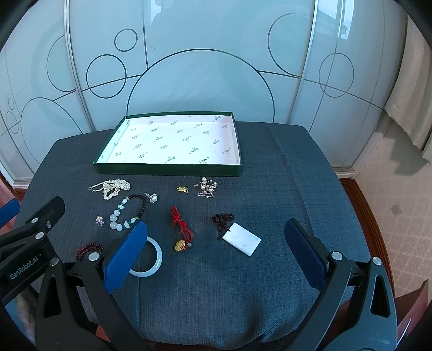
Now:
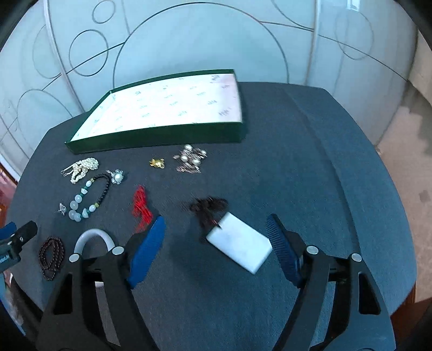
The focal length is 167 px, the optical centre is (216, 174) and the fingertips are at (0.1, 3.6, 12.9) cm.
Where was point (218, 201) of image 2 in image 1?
[228, 215]
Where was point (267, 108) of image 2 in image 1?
[257, 149]
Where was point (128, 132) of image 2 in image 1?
[156, 165]
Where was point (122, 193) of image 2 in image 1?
[157, 210]
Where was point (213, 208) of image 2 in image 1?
[225, 219]
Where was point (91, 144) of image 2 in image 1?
[121, 168]
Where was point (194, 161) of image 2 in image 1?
[209, 189]
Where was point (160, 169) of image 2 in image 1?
[185, 194]
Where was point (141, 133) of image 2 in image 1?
[168, 167]
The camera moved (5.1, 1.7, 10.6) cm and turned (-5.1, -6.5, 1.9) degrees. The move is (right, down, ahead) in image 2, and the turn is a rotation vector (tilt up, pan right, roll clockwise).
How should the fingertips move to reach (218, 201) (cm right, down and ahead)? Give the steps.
In image 1: (228, 215)
Lens distortion: small
Without the rotation = (228, 215) rotated by (5.1, 6.5, -1.9) degrees = (248, 199)
Disparity in x = 248 − 218 = 30 px
Pixels from centre = 248 − 216 = 32 px
Depth = (focal length × move right − pixels from centre × move ahead) / disparity = (167 × 5.1 − 32 × 10.6) / 30 = (851.7 − 339.2) / 30 = 512.5 / 30 = 17.1 cm
Right of the camera = (x − centre x) × depth / focal length = (218 − 216) × 17.1 / 167 = 0.2 cm
Down from the camera = (y − centre y) × depth / focal length = (201 − 174) × 17.1 / 167 = 2.8 cm
From the fingertips = (right, down, depth) − fingertips = (0.2, 2.8, 17.1) − (0.1, 3.6, 12.9) = (0.1, -0.8, 4.2) cm
Between the fingers? no
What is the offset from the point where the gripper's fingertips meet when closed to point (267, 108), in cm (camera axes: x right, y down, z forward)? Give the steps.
In image 1: (257, 149)
Lens distortion: too large to triangulate
Depth ≈ 27.4 cm
Right of the camera ≈ 9.3 cm
Down from the camera ≈ -11.8 cm
From the fingertips = (right, down, depth) − fingertips = (9.3, -11.8, 27.4) − (0.1, 3.6, 12.9) = (9.2, -15.4, 14.5) cm
Between the fingers? no
